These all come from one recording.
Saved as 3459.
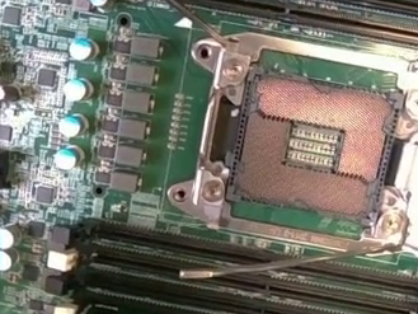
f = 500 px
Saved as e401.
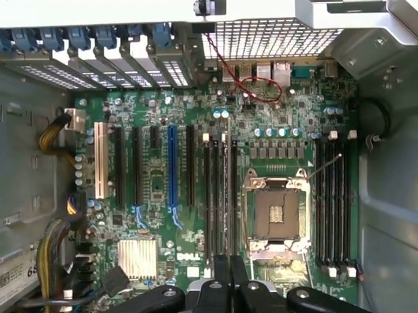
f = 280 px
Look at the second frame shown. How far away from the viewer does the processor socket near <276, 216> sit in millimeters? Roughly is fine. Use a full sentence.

In camera coordinates, the processor socket near <276, 216> has a depth of 316 mm.

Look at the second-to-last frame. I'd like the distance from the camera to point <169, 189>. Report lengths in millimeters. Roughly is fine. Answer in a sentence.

The distance from the camera to point <169, 189> comes out to 199 mm.

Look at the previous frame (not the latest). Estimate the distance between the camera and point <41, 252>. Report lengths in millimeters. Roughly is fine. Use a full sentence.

Judging by eye, point <41, 252> is 206 mm from the camera.

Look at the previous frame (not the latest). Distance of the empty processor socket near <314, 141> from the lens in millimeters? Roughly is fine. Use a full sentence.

Seen from the camera, the empty processor socket near <314, 141> lies at a depth of 194 mm.

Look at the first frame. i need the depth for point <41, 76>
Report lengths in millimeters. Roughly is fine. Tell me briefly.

The z-distance from the camera to point <41, 76> is 198 mm.

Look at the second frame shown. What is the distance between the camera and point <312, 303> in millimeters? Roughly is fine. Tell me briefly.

The range from the camera to point <312, 303> is 87 mm.

